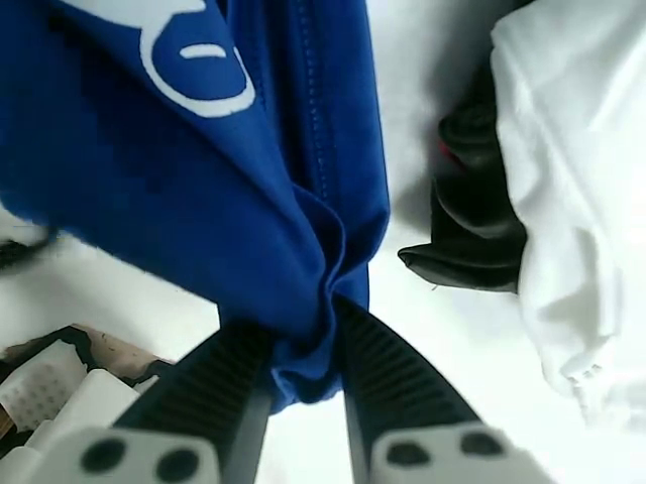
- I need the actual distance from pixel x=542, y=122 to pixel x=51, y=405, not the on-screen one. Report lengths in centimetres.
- Approx. 28.1 cm
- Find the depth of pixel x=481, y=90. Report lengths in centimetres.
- Approx. 14.2 cm
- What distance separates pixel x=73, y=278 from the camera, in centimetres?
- Approx. 22.7 cm
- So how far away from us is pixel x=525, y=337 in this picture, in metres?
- Approx. 0.213 m
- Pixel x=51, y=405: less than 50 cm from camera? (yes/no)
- Yes
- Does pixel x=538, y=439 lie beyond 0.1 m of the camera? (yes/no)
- Yes
